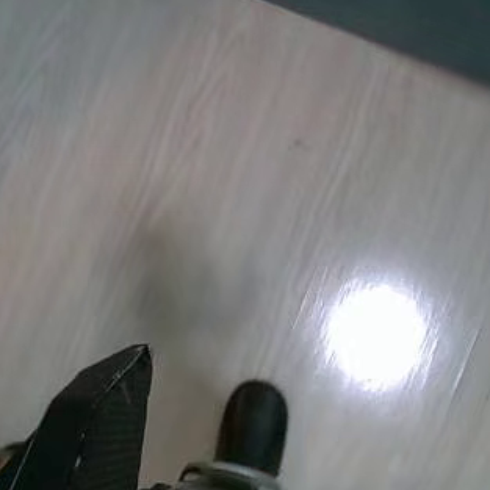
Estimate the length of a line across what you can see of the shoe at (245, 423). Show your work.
Real size: about 6.3 cm
Edge pixels: (223, 419), (284, 431)
Apparent size = sqrt((284 - 223)^2 + (431 - 419)^2) = 62 px
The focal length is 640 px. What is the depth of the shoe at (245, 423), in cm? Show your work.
Depth = focal length * real size / apparent size = 640 * 6.3 / 62 = 65.0 cm
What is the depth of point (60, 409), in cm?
8.4
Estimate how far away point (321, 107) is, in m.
0.66
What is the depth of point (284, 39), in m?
0.67
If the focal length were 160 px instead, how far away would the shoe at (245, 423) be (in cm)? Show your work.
Depth = focal length * real size / apparent size = 160 * 6.3 / 62 = 16.3 cm
